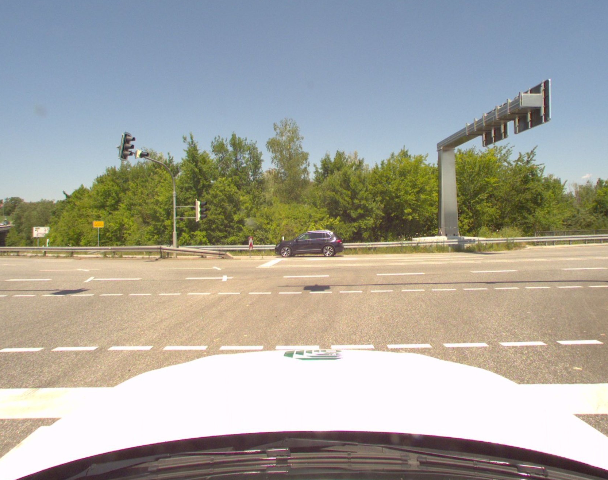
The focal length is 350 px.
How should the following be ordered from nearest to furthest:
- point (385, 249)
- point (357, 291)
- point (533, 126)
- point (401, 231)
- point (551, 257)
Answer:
point (357, 291)
point (551, 257)
point (533, 126)
point (385, 249)
point (401, 231)

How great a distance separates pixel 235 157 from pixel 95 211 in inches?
725

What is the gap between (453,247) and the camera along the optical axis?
25.4m

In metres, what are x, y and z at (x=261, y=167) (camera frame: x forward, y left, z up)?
(34.31, 4.13, 7.09)

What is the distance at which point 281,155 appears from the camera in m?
37.7

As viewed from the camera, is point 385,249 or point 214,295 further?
point 385,249

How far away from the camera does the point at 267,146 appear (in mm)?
39496

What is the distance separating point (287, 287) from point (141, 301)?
3243mm

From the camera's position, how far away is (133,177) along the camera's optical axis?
41.5m

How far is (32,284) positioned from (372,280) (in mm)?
9794

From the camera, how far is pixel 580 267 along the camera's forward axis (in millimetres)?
11510

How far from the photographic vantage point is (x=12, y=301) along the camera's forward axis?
7917mm

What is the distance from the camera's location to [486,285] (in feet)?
27.4

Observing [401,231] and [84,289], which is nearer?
[84,289]

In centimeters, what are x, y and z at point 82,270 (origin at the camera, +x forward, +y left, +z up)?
(1511, 929, -124)

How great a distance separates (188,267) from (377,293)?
10.1 metres

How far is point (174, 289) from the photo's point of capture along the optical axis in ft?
30.0

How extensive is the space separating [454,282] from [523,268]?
4.26 metres

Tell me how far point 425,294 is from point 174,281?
7.01 meters

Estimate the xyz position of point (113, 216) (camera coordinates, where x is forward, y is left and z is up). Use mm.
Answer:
(39924, 21365, 2738)

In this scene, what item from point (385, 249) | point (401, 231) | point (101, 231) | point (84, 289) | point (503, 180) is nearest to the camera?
point (84, 289)

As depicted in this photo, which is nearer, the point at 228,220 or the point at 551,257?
the point at 551,257

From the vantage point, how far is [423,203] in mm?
27472
